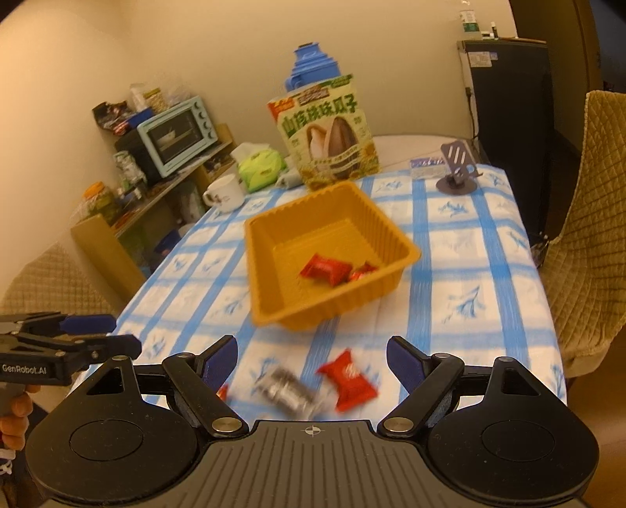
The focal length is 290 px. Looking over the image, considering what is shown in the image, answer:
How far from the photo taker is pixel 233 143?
4.915 feet

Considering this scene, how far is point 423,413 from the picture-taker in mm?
60

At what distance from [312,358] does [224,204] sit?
55.0 cm

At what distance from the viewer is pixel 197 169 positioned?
4.281ft

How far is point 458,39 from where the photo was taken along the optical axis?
30.83 inches

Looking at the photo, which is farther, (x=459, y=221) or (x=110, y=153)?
(x=110, y=153)

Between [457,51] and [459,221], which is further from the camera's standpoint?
[457,51]

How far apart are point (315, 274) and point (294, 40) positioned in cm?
120.2

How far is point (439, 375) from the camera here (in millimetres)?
77

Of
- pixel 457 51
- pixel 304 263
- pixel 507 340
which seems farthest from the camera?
pixel 457 51

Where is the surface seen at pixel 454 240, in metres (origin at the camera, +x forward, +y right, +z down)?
(0.421, 0.222, -0.047)

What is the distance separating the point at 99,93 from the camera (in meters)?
1.031

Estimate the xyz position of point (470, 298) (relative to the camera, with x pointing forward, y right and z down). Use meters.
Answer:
(0.335, 0.201, 0.036)

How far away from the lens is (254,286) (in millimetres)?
385

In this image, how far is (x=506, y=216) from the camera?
419 mm

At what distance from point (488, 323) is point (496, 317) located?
14 mm

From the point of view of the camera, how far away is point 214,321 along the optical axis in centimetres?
45.6

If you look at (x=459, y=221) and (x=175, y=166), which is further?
(x=175, y=166)

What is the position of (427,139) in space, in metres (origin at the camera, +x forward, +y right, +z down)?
(0.762, 0.343, -0.392)

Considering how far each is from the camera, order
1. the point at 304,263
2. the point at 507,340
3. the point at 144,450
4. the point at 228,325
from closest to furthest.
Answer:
1. the point at 144,450
2. the point at 507,340
3. the point at 228,325
4. the point at 304,263

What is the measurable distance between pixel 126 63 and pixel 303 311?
183.8 cm

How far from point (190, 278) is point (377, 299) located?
1.301 feet

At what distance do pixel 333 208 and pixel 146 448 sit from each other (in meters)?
0.529
